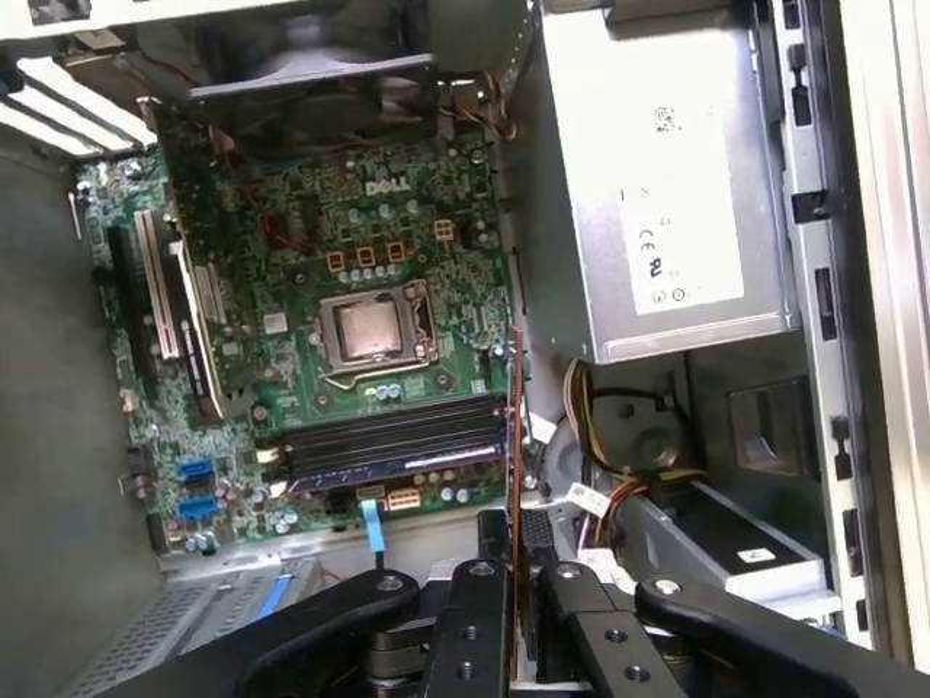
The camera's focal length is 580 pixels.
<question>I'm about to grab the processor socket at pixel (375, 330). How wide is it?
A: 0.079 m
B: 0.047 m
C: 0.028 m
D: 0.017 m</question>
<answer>B</answer>
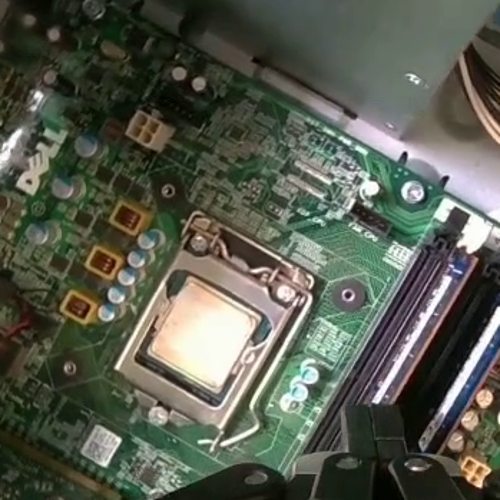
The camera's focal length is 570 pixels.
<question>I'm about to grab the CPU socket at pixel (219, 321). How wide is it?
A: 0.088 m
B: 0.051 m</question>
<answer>B</answer>
